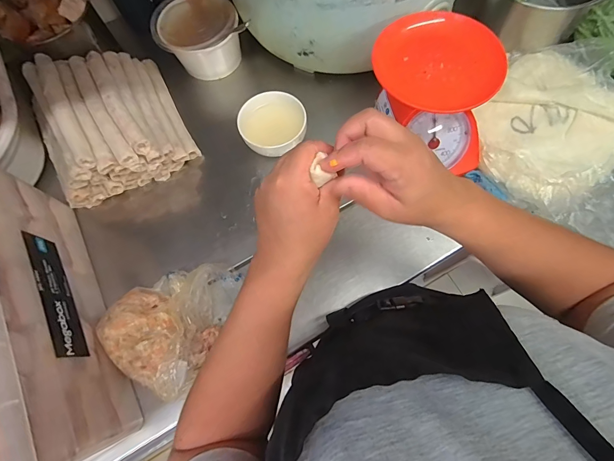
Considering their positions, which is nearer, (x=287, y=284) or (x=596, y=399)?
(x=596, y=399)

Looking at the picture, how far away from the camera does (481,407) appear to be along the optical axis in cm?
20.1

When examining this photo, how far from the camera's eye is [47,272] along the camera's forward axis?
42.9 centimetres

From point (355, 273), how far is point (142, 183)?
372 millimetres

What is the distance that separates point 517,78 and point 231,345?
58.3cm

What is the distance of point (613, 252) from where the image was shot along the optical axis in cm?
28.9

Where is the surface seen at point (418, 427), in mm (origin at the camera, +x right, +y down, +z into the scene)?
(66, 114, 202)

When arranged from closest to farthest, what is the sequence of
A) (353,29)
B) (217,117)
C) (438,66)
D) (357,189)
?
(357,189), (438,66), (353,29), (217,117)

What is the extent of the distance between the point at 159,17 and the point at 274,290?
57.2cm

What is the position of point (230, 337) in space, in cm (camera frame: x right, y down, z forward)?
(-6.2, 8.7, 29.3)

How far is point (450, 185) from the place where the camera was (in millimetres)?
259

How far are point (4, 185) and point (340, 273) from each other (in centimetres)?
43.6

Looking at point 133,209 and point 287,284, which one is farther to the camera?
point 133,209

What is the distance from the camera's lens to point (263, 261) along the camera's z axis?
278 millimetres

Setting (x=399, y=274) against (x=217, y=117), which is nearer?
(x=399, y=274)

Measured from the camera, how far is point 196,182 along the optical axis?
62.3 cm

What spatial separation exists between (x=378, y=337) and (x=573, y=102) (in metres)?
0.51

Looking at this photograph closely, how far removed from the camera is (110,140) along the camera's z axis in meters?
0.50

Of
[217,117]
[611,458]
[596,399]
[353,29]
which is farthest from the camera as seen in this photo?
[217,117]

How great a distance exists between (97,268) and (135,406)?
0.22 m

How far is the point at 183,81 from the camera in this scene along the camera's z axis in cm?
67.9

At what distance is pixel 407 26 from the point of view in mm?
435

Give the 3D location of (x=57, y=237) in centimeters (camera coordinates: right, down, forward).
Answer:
(-33.4, 0.8, 48.8)
